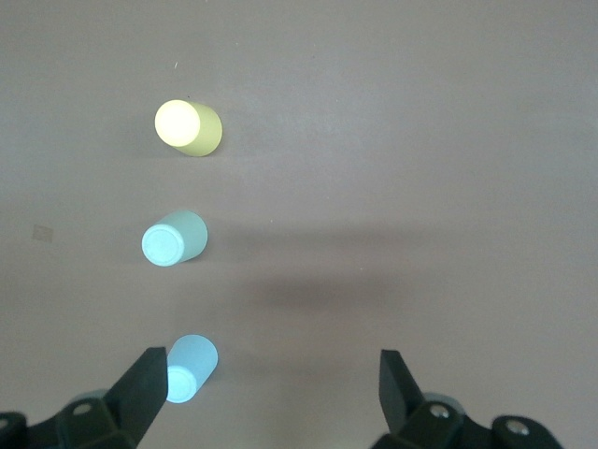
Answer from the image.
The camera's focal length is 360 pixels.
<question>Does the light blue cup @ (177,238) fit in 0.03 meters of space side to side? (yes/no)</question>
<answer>No.</answer>
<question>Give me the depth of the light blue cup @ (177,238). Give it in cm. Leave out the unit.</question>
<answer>46.4</answer>
